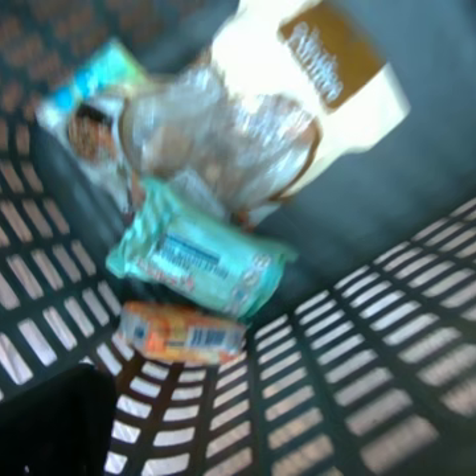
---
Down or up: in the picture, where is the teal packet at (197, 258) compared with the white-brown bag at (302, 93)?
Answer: down
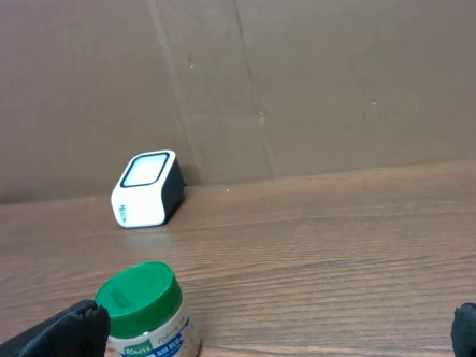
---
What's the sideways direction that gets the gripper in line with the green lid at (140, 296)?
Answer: left
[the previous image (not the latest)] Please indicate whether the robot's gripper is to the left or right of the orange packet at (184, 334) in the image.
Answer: right
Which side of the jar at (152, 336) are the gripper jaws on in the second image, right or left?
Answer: right
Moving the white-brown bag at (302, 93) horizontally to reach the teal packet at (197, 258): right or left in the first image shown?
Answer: left
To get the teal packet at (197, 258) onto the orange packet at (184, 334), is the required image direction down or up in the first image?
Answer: down
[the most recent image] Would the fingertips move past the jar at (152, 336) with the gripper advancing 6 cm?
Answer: nope
